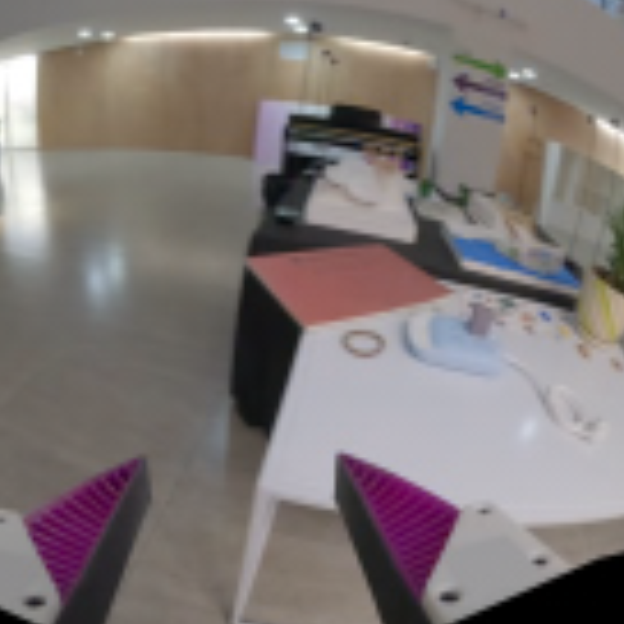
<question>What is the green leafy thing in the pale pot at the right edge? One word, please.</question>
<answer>Plant</answer>
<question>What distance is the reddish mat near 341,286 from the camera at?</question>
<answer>Roughly 0.80 meters.</answer>
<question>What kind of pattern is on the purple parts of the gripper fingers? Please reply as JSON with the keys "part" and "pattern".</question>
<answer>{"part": "purple parts of the gripper fingers", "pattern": "parallel ridges or stripes"}</answer>
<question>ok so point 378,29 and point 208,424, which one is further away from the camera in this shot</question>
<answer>It's point 378,29.</answer>
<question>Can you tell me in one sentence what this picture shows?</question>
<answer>A gripper with two fingers is held near a white table with assorted items on it, in a spacious indoor hall with a shiny floor and wood-toned walls.</answer>
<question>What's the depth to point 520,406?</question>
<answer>Somewhere near 0.57 meters.</answer>
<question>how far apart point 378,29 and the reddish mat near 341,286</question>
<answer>About 4.26 meters.</answer>
